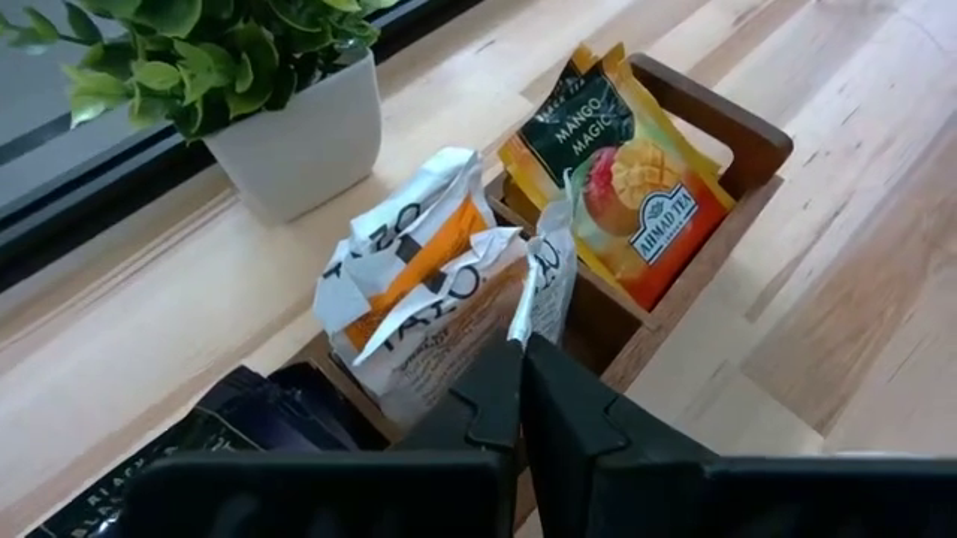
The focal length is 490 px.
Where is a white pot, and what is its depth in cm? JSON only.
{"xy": [296, 151], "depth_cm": 18.4}
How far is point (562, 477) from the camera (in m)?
0.070
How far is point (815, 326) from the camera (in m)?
0.207
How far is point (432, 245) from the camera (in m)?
0.127
